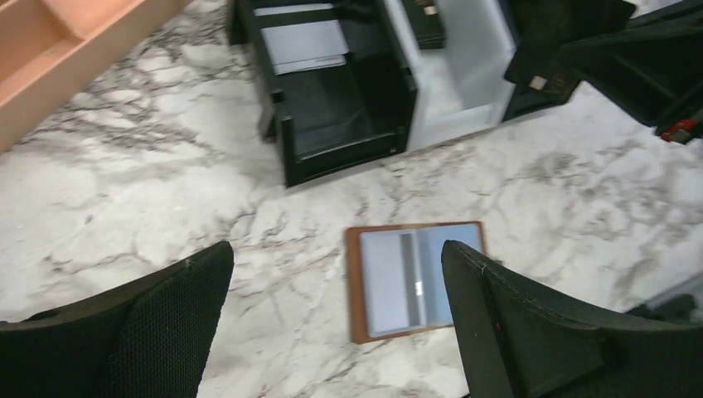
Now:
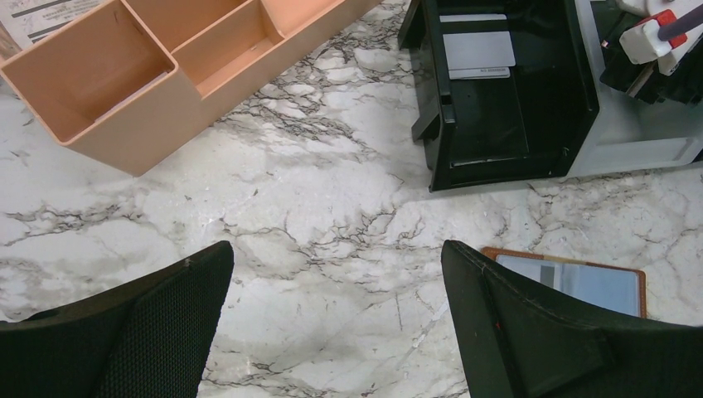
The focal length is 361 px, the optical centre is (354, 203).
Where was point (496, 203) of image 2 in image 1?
[352, 185]
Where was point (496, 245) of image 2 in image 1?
[358, 224]
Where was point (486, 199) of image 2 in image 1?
[342, 183]
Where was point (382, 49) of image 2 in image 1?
[212, 44]
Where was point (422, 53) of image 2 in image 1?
[250, 47]
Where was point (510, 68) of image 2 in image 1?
[344, 55]
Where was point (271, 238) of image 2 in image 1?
[119, 266]
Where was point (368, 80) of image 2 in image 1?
[202, 78]
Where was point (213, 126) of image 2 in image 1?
[12, 150]
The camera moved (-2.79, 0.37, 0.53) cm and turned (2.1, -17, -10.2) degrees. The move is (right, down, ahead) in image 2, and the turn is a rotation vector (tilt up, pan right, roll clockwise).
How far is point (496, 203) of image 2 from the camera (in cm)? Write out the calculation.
Match in image 1: (352, 185)
Lens distortion: small
Without the rotation = (352, 185) rotated by (-2.1, 17, 10.2) degrees = (464, 208)
Shift in x = 464 - 496 = -32 px
Pixels from centre = 464 - 354 = 110 px
Depth = (focal length · move right - pixels from centre · move ahead) / shift = (361 · (-2.79) - 110 · 0.53) / (-32) = (-1007.19 - 58.3) / (-32) = -1065.49 / (-32) = 33.3 cm
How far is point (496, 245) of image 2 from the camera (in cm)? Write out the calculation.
Match in image 1: (358, 224)
Lens distortion: small
Without the rotation = (358, 224) rotated by (-2.1, 17, 10.2) degrees = (463, 249)
Shift in x = 463 - 496 = -33 px
Pixels from centre = 463 - 354 = 109 px
Depth = (focal length · move right - pixels from centre · move ahead) / shift = (361 · (-2.79) - 109 · 0.53) / (-33) = (-1007.19 - 57.77) / (-33) = -1064.96 / (-33) = 32.3 cm
